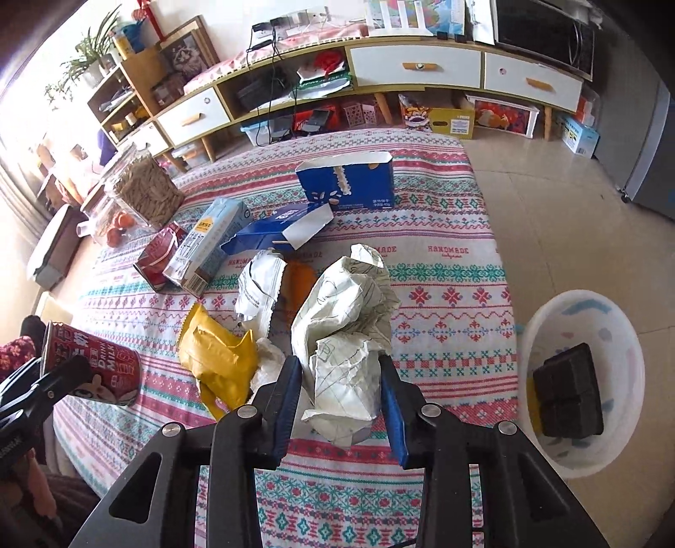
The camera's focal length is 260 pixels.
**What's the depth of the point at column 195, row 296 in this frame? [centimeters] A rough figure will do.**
about 25 cm

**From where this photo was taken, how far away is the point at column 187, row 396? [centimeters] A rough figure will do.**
about 21 cm

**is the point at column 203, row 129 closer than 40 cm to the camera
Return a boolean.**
false

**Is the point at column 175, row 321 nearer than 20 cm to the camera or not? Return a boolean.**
false

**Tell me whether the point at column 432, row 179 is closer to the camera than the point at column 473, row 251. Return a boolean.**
false

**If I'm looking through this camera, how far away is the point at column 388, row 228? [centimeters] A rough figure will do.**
about 25 cm

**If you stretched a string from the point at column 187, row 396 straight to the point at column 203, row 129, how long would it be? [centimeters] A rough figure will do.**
about 119 cm

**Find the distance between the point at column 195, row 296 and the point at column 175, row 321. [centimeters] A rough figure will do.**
about 4 cm

